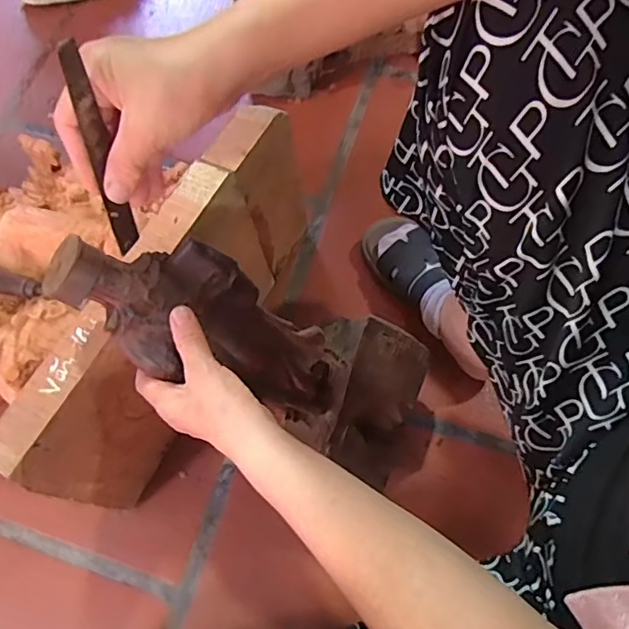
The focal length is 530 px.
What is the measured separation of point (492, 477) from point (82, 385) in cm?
44.9

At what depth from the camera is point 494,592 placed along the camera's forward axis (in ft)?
0.984

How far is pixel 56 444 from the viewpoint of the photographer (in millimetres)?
427

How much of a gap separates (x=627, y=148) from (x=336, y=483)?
0.260 meters

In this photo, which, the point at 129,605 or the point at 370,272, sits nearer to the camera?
the point at 129,605

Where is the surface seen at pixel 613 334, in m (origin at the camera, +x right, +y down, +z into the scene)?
(0.194, 0.013, 0.346)

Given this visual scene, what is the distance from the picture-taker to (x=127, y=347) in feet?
1.336

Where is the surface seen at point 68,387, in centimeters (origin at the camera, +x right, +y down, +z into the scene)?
(-19.4, 5.7, 42.2)

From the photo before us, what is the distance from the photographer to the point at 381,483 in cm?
50.9

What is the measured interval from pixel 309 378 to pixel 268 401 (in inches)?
1.61

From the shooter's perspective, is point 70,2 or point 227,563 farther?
point 70,2

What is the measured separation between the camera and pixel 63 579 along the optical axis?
1.908 ft

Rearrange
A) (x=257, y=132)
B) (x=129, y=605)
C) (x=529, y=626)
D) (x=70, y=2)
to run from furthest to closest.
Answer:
1. (x=70, y=2)
2. (x=129, y=605)
3. (x=257, y=132)
4. (x=529, y=626)

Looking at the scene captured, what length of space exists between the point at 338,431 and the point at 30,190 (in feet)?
1.637

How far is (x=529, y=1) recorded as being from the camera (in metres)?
0.274

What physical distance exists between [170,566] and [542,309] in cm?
47.4

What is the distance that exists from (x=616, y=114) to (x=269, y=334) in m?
0.292

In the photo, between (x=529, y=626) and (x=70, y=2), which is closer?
(x=529, y=626)

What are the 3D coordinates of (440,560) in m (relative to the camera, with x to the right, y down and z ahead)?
(0.073, 0.143, 0.310)

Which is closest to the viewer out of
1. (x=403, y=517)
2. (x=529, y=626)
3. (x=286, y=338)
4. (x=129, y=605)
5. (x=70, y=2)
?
(x=529, y=626)

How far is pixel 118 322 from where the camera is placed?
392 mm

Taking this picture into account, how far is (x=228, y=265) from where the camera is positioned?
1.360ft

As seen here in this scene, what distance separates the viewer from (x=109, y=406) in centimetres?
47.4
